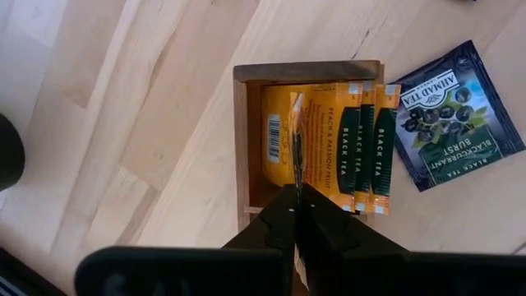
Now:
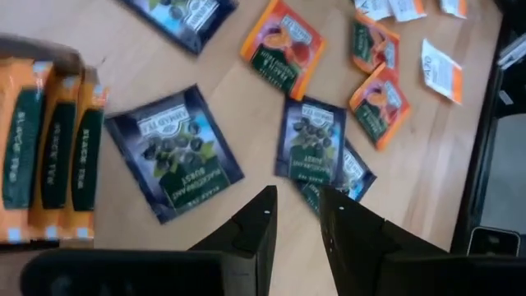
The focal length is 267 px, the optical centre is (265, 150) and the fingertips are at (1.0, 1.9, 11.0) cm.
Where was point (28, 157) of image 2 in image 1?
[351, 160]
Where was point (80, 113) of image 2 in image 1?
[376, 113]
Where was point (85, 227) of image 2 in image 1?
[381, 206]
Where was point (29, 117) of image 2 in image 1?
[350, 131]
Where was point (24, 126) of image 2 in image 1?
[348, 138]
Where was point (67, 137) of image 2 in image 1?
[369, 137]
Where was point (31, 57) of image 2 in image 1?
[348, 80]
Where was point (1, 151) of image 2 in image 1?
[334, 155]
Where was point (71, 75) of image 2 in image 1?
[367, 81]
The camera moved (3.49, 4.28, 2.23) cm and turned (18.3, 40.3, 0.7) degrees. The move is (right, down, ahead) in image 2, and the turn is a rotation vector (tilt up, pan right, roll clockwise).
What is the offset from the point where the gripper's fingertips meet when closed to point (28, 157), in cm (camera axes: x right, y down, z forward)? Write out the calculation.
In image 1: (351, 160)
Lens distortion: small
Without the rotation = (351, 160) rotated by (-18.3, -40.3, -0.7) degrees = (153, 255)
Disparity in x = 153 - 28 = 125 px
Pixels from centre = 153 - 265 = -112 px
Depth = (focal length · move right - pixels from centre · move ahead) / disparity = (267 · 3.49 - (-112) · 2.23) / 125 = (931.83 - (-249.76)) / 125 = 1181.59 / 125 = 9.5 cm
Right of the camera = (x - centre x) · depth / focal length = (28 - 265) · 9.5 / 267 = -8.4 cm
Down from the camera = (y - centre y) · depth / focal length = (157 - 150) · 9.5 / 267 = 0.2 cm
From the fingertips = (right, down, depth) - fingertips = (-8.4, 0.2, 9.5) - (1.0, 1.9, 11.0) = (-9.4, -1.7, -1.5) cm
Between the fingers? no
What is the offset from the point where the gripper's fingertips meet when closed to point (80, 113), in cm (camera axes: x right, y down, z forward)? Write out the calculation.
In image 1: (376, 113)
Lens distortion: small
Without the rotation = (376, 113) rotated by (-18.3, -40.3, -0.7) degrees = (178, 202)
Disparity in x = 178 - 80 = 98 px
Pixels from centre = 178 - 265 = -87 px
Depth = (focal length · move right - pixels from centre · move ahead) / disparity = (267 · 3.49 - (-87) · 2.23) / 98 = (931.83 - (-194.01)) / 98 = 1125.84 / 98 = 11.5 cm
Right of the camera = (x - centre x) · depth / focal length = (80 - 265) · 11.5 / 267 = -8.0 cm
Down from the camera = (y - centre y) · depth / focal length = (113 - 150) · 11.5 / 267 = -1.6 cm
From the fingertips = (right, down, depth) - fingertips = (-8.0, -1.6, 11.5) - (1.0, 1.9, 11.0) = (-9.0, -3.5, 0.5) cm
Between the fingers? no
